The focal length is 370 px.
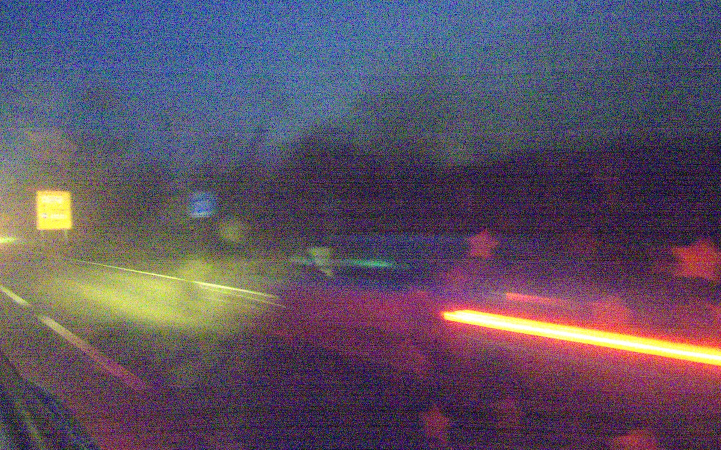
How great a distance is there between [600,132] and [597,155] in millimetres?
1446

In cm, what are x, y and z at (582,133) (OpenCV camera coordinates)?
(609, -234, 1002)

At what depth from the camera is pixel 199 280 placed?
44.8 ft

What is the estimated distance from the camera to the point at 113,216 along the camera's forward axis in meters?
34.4

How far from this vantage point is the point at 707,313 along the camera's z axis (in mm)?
2118

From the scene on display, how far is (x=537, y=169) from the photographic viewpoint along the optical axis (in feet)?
39.9

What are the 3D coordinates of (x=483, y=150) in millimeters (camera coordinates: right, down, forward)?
(4592, -2556, 13351)

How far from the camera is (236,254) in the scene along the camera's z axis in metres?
17.3

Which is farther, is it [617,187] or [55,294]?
[617,187]

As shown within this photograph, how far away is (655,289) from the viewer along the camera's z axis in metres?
2.31

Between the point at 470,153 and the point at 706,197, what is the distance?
5537 millimetres

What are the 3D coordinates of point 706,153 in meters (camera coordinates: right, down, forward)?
(7.58, -1.48, 8.08)

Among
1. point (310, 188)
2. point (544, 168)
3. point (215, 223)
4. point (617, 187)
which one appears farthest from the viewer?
point (215, 223)

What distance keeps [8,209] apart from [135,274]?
102 feet

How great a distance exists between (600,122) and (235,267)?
1319 cm

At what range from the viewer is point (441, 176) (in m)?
13.3

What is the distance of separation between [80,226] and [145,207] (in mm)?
16179

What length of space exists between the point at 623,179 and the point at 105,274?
16034 millimetres

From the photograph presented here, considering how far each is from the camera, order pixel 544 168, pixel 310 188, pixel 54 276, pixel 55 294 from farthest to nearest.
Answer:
pixel 310 188 > pixel 54 276 > pixel 544 168 > pixel 55 294

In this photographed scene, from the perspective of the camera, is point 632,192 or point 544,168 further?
point 544,168

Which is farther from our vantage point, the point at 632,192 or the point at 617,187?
the point at 617,187

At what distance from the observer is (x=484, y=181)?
13.0 m

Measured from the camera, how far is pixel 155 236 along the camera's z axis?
25983mm
